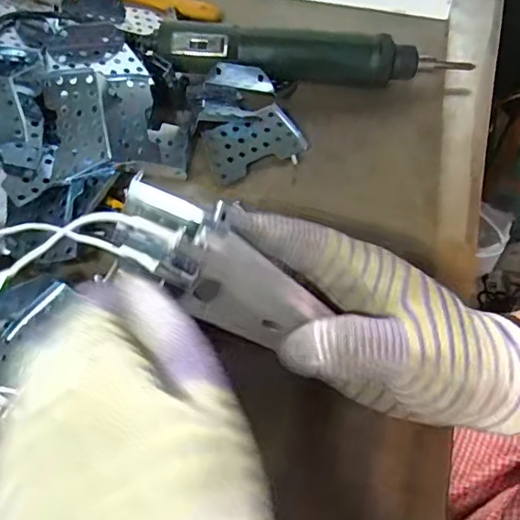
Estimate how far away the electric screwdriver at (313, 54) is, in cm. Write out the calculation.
Edges: (151, 45), (475, 66)
Actual span across the view ~ 25.9 cm
Span in the image = sqrt((475 - 151)**2 + (66 - 45)**2) = 325 px
Focal length ~ 520 px
Distance from the camera = focal length * actual span / span in the image = 520 * 25.9 / 325 = 41.4 cm
